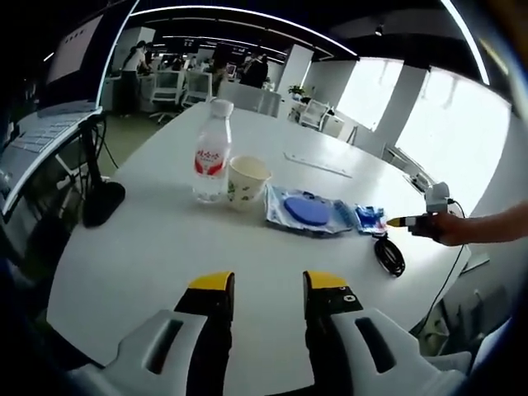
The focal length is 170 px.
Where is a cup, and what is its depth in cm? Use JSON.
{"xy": [250, 183], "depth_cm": 26.6}
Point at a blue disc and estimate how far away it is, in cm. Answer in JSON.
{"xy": [310, 212], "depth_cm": 35.1}
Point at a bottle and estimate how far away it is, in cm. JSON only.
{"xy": [213, 148], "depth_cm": 23.2}
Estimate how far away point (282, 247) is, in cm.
27.6
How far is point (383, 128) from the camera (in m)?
2.560
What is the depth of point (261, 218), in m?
0.314
